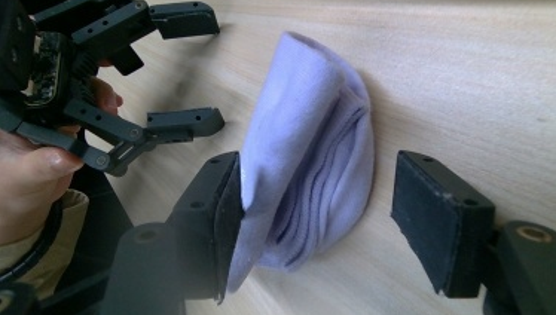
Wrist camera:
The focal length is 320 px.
distance camera pixel (x=256, y=297)
About 0.163 m.
What's the range from the camera to pixel (x=251, y=281)?
Roughly 0.167 m from the viewpoint.
Pixel (x=39, y=31) or pixel (x=452, y=100): which one is nearer the camera?
The closer one is pixel (x=452, y=100).
How long would a straight line from pixel (x=39, y=31) to pixel (x=211, y=308) be?
That's roughly 0.192 m.
Which is the more faraway one, pixel (x=228, y=70) or pixel (x=451, y=231)?
Pixel (x=228, y=70) is deeper.
Estimate the camera's range to pixel (x=211, y=308).
0.189 m or so.
Using depth, how far is pixel (x=451, y=231) from pixel (x=452, y=100)?
Roughly 0.054 m in a straight line.
